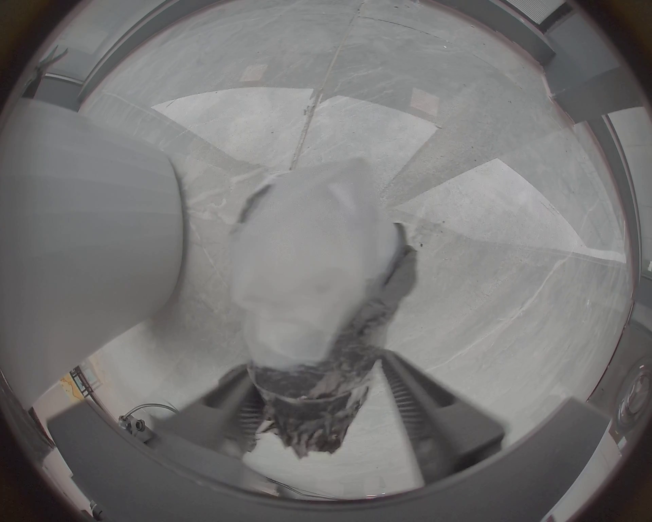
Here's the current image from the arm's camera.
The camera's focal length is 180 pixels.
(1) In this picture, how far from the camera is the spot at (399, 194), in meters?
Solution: Somewhere near 0.107 m.
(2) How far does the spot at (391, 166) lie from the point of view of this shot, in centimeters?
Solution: Maybe 10.5 cm.
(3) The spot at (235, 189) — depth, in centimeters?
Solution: 11.5 cm from the camera.
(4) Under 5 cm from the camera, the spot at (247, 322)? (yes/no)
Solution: no
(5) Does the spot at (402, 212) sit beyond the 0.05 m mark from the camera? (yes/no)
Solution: yes
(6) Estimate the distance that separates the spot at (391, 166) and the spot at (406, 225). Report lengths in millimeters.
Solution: 41 mm
